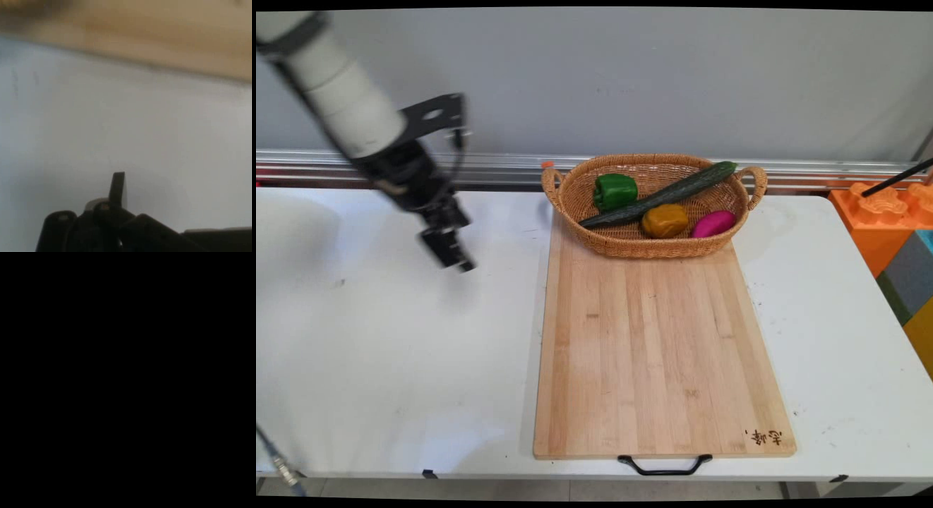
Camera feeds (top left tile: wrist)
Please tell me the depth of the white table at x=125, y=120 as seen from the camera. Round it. 33 cm.
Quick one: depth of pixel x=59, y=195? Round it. 33 cm.
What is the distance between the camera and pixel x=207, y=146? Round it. 33 cm.
